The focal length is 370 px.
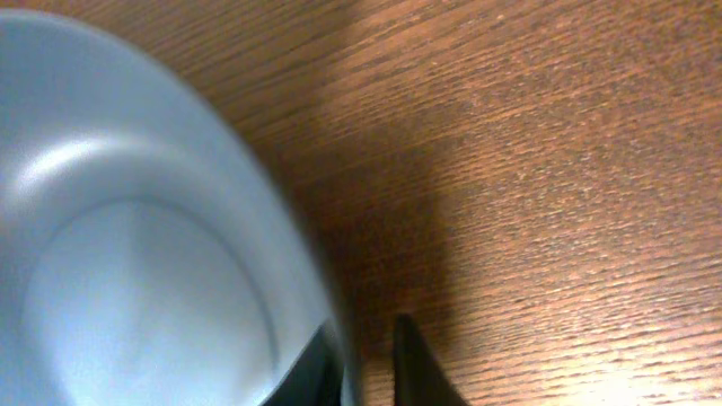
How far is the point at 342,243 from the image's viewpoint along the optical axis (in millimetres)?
114

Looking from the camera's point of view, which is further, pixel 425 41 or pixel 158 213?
pixel 158 213

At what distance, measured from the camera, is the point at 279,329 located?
0.121 meters

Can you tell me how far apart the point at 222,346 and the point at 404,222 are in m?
0.077

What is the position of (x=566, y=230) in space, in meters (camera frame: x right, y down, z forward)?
(0.056, 0.008, 0.098)

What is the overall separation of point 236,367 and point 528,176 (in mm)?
113

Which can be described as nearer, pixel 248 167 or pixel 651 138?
pixel 651 138

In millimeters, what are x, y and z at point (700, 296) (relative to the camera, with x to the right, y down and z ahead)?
(85, 23, 90)

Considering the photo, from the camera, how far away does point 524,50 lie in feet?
0.332

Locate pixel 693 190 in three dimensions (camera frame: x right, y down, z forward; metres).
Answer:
(0.084, -0.003, 0.090)

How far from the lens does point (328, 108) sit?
116 mm

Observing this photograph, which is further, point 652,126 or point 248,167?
point 248,167

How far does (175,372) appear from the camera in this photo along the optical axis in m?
0.132

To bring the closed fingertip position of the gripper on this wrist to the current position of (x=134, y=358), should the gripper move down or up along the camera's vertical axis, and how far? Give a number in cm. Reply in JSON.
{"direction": "down", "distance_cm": 2.5}

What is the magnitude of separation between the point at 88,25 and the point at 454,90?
0.143 metres

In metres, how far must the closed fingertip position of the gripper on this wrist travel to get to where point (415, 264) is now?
0.027

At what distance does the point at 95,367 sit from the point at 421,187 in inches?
5.75

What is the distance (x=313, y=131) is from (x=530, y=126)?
0.211ft

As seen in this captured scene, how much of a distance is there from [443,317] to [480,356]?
1.5cm

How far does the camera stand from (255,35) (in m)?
0.124

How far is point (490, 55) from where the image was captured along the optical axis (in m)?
0.104

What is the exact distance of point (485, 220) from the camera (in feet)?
0.339

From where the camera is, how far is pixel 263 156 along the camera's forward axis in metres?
0.122

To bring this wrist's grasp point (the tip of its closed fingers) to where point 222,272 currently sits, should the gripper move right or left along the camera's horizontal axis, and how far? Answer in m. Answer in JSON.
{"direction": "left", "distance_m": 0.047}

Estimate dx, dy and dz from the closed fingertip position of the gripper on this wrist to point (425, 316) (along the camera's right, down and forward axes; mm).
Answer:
(20, -1, 13)
